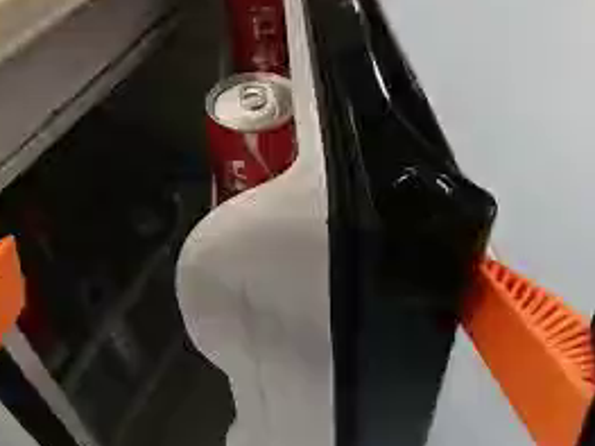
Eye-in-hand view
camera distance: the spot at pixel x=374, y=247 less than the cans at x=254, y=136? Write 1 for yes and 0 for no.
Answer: 1
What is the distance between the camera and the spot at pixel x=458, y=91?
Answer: 146.6 cm
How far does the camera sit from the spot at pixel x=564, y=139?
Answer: 133.0 cm
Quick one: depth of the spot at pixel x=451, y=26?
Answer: 170.1 cm
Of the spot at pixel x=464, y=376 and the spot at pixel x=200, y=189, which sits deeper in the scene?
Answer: the spot at pixel x=464, y=376
